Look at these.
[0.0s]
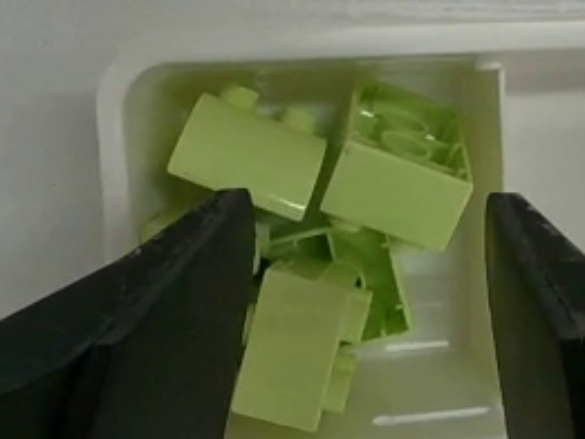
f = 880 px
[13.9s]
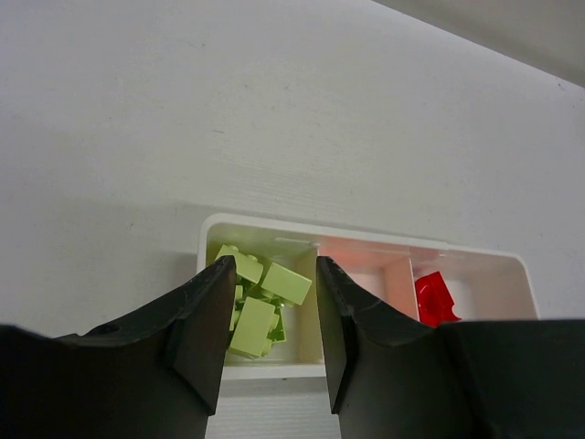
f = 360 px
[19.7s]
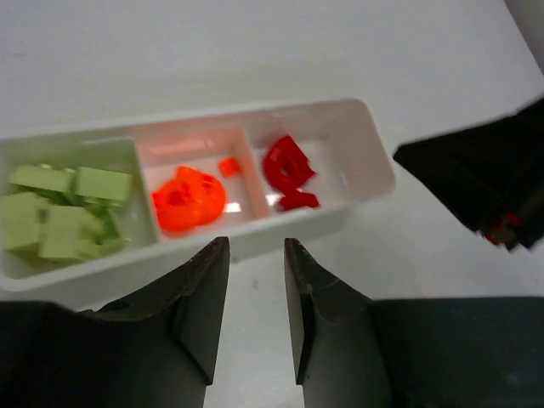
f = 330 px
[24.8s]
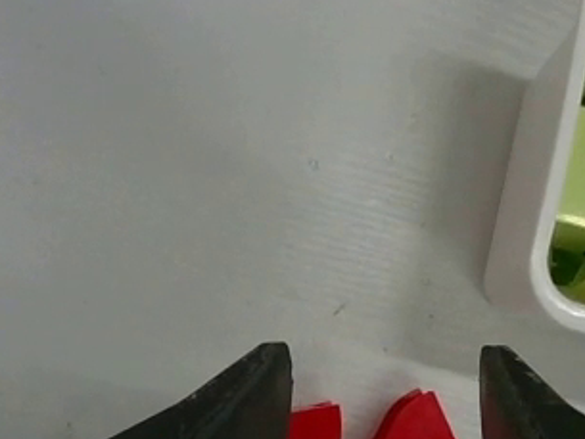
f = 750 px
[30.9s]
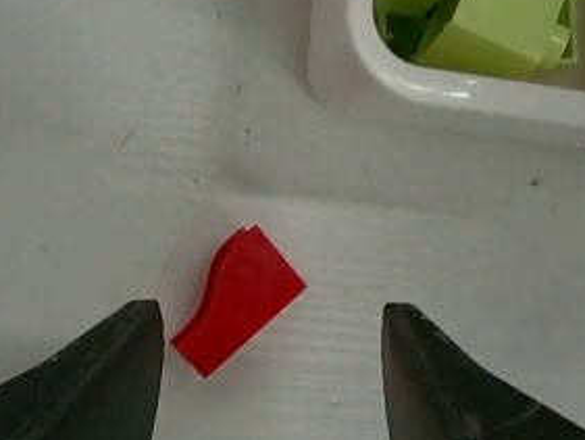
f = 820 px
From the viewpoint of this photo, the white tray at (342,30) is 15.0 cm away.
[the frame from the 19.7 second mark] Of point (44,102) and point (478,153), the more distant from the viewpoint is point (44,102).
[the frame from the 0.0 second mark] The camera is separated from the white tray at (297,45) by 18.3 cm.
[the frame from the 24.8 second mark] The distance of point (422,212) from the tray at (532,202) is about 5.4 cm.
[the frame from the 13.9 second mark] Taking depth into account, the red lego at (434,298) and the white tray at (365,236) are 11.1 cm apart.
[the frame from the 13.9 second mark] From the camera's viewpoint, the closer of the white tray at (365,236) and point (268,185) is the white tray at (365,236).
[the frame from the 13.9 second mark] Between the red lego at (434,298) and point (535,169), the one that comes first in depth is the red lego at (434,298).
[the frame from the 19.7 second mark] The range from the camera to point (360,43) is 41.4 cm.
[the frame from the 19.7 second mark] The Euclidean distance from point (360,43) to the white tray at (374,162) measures 19.6 cm.
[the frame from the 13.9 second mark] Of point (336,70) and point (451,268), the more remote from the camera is point (336,70).
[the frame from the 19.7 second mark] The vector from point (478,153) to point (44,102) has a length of 32.1 cm.
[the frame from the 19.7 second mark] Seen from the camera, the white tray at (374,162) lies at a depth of 30.8 cm.
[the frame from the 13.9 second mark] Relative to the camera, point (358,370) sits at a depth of 6.7 cm.
